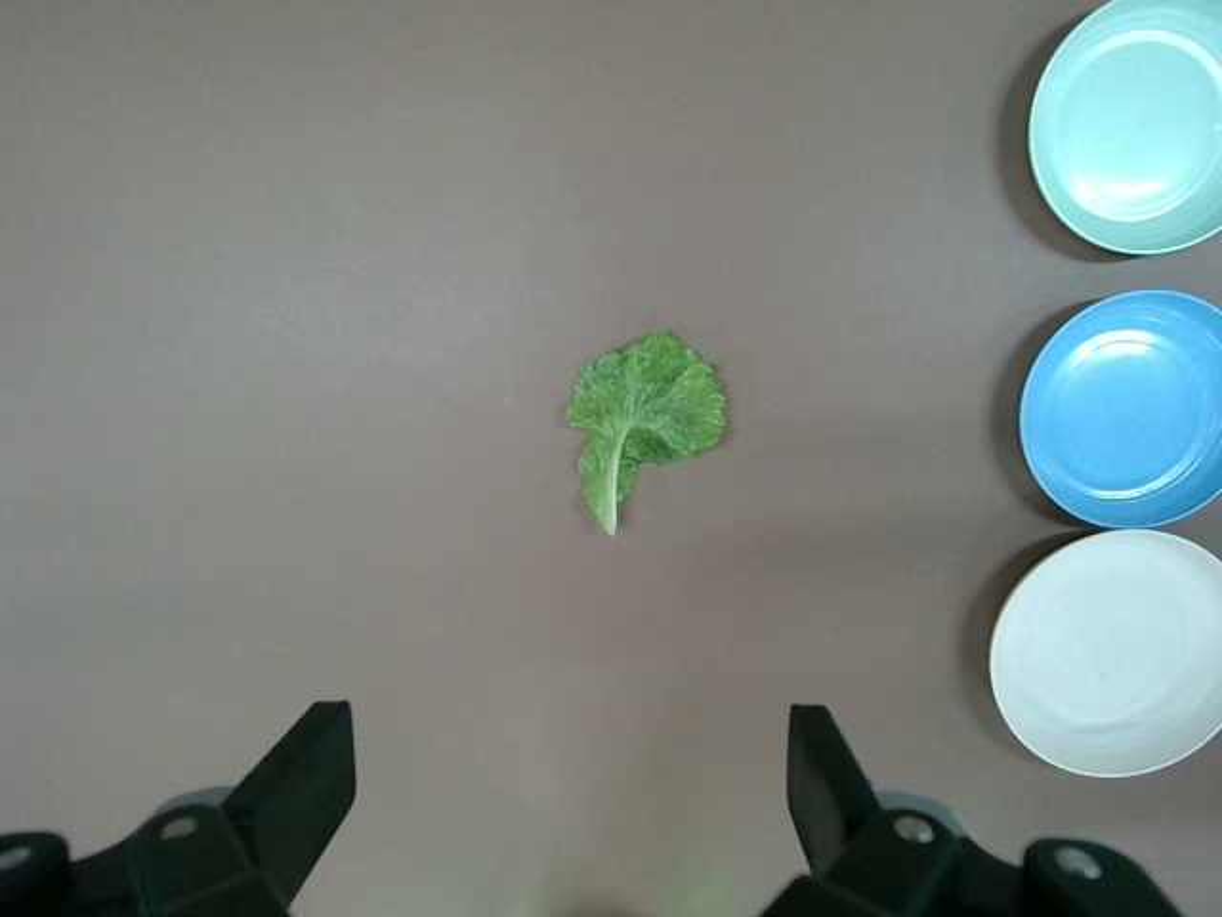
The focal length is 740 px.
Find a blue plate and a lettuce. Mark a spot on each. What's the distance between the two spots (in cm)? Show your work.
Blue plate: pixel (1121, 396), depth ≈ 61.6 cm
Lettuce: pixel (646, 400), depth ≈ 62.0 cm
Offset in the image plane ≈ 39.9 cm
Depth offset = 62.0 − 61.6 = 0.4 cm
Distance = √(offset in the image plane² + depth offset²) = √(39.9² + 0.4²) = 39.9 cm
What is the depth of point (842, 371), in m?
0.630
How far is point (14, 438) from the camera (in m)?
0.647
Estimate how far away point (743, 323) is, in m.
0.625
